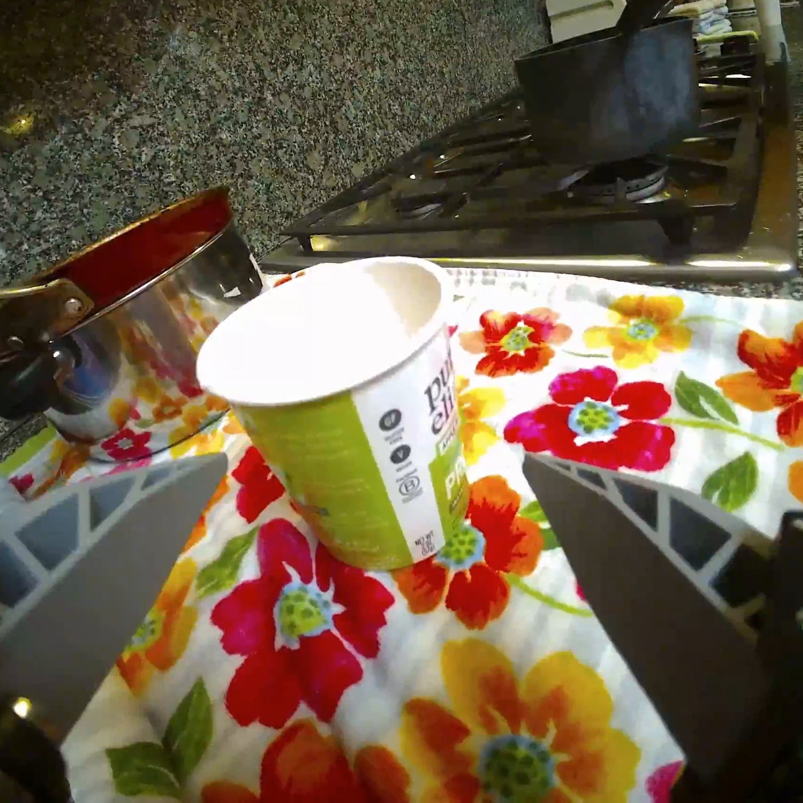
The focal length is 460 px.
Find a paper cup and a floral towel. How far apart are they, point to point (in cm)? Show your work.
Paper cup: at (308, 401), depth ~ 11.5 cm
Floral towel: at (283, 671), depth ~ 14.7 cm
Gap across the image ~ 10.1 cm
Depth gap = 14.7 - 11.5 = 3.2 cm
Total distance = sqrt(gap across the image**2 + depth gap**2) = sqrt(10.1**2 + 3.2**2) = 10.6 cm
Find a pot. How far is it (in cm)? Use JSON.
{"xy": [610, 95], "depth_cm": 31.6}
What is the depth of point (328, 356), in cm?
18.6
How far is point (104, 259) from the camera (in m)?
0.22
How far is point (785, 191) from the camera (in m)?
0.28
